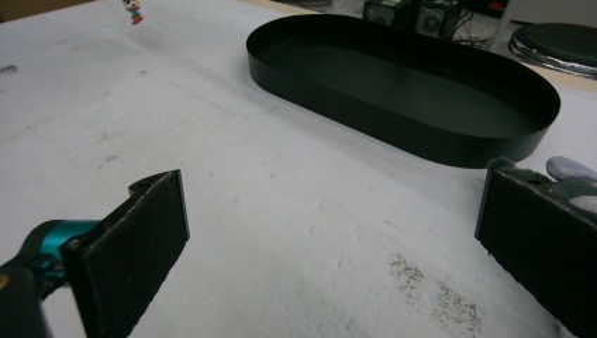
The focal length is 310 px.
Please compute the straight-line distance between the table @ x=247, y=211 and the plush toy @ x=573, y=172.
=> 18.4cm
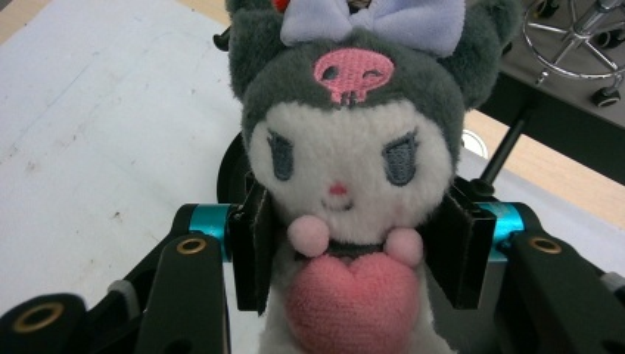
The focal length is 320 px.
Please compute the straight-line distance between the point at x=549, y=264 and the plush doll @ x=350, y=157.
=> 4.3cm
